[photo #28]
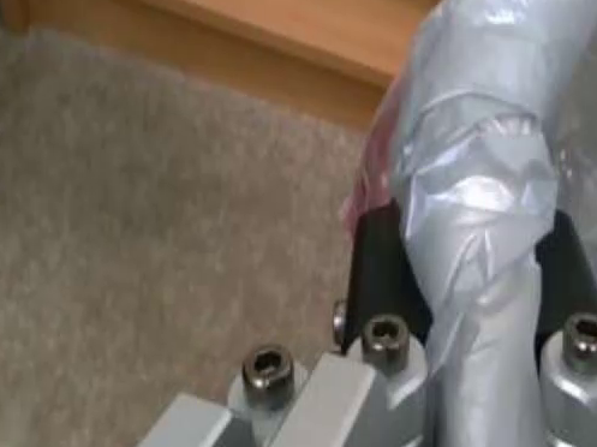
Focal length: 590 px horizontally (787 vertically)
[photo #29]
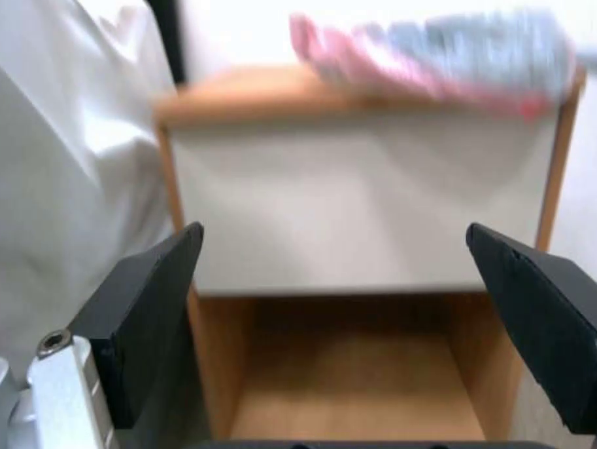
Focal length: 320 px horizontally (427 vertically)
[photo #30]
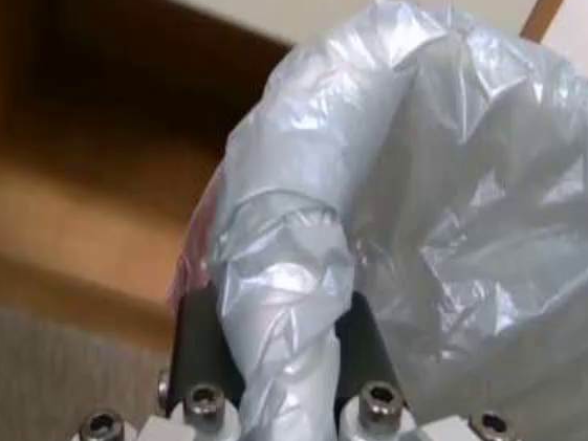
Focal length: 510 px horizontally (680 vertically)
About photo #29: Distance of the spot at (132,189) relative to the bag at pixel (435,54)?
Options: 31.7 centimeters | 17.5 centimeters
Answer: 31.7 centimeters
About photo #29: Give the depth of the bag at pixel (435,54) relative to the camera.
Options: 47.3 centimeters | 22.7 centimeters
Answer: 22.7 centimeters
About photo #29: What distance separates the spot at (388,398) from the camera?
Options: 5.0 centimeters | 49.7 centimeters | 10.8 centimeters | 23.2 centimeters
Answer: 49.7 centimeters
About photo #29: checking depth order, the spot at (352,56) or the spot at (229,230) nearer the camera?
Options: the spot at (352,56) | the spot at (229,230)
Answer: the spot at (352,56)
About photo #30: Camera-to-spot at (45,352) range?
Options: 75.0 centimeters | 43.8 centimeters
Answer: 43.8 centimeters
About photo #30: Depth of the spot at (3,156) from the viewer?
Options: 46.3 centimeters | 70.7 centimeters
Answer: 46.3 centimeters
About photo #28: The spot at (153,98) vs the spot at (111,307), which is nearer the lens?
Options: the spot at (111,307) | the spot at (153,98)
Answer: the spot at (111,307)
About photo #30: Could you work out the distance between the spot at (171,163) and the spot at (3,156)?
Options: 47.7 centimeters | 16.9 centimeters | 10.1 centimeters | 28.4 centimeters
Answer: 16.9 centimeters
